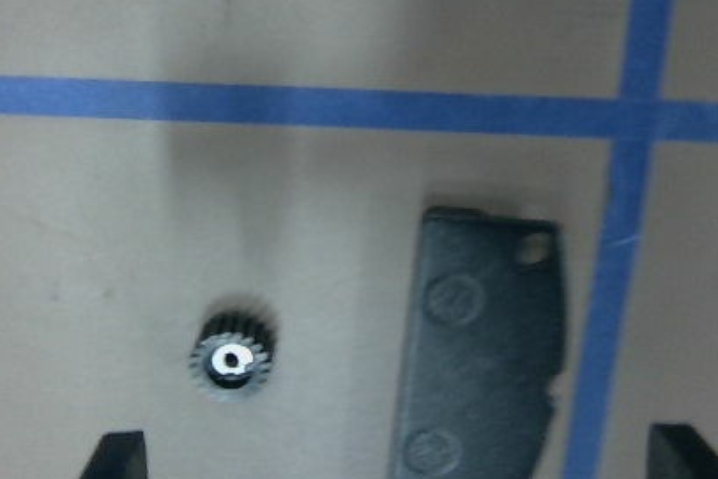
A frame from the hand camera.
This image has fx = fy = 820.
Left/right offset of the small bearing gear with respect to the end effector? Use a full sentence. Answer: I need to move sideways to line up with the small bearing gear, and the move is 39 mm left.
How far does the arm still need to advance before the fingertips are even with the small bearing gear? Use a full sentence. Answer: The approach depth from the fingertips to the small bearing gear is about 58 mm.
